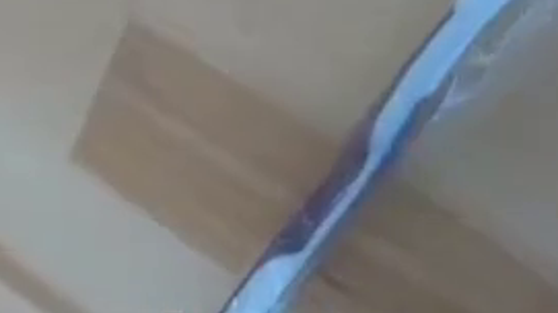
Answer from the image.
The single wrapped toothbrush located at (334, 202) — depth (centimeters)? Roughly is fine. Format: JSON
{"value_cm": 13}

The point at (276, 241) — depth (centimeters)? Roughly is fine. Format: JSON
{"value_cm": 14}

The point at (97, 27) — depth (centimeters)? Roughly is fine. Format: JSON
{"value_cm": 14}

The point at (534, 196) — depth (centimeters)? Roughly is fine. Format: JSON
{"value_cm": 12}

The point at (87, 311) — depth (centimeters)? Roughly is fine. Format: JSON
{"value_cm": 16}

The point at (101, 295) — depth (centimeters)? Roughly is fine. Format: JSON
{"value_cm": 16}

